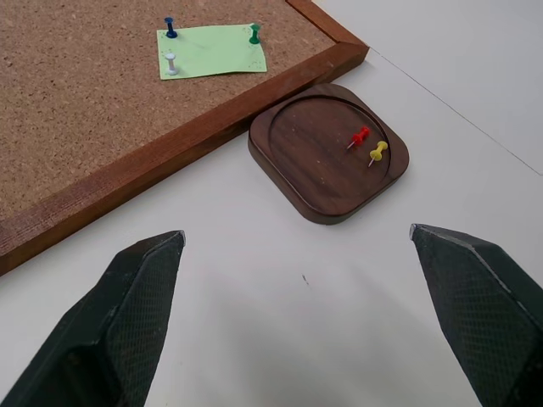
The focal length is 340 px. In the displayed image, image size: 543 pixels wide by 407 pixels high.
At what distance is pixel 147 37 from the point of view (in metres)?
0.235

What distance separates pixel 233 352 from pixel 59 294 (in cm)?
9.2

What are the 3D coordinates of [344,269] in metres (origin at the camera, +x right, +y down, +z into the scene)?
(0.044, 0.038, 0.192)

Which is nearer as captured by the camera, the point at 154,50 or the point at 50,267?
the point at 50,267

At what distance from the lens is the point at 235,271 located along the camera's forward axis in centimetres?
18.3

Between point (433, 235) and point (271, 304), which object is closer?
point (433, 235)

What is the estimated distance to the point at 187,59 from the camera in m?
0.230

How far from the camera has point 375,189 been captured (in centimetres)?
20.5

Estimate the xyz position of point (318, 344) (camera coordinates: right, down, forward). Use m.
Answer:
(0.026, 0.072, 0.170)

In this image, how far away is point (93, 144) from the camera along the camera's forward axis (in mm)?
192

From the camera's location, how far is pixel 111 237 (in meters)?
0.182

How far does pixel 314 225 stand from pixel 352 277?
0.123ft

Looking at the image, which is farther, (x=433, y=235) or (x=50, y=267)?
(x=50, y=267)

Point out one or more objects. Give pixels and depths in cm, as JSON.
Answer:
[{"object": "green note", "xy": [212, 50], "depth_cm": 23.6}, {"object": "tray", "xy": [328, 152], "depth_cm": 21.3}]

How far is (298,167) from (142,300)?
5.75 inches

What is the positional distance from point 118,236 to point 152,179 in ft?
0.121

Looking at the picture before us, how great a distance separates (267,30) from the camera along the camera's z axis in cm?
25.5

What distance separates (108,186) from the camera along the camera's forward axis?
18.1 centimetres
